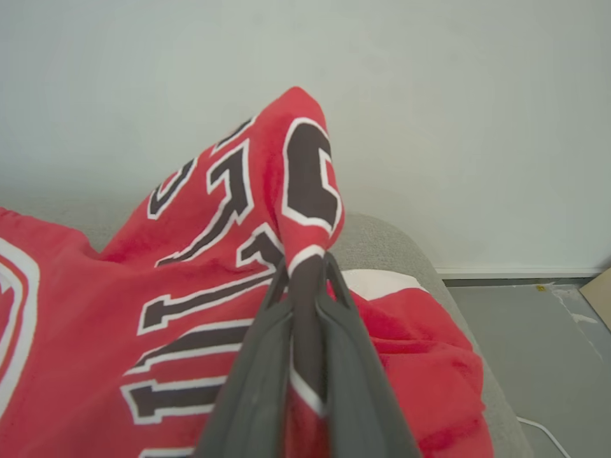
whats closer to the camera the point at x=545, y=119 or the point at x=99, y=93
the point at x=99, y=93

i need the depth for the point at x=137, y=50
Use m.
0.314 m

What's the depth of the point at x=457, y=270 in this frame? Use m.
0.646 m

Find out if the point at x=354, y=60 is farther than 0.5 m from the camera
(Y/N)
N

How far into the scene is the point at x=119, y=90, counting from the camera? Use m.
0.335 m

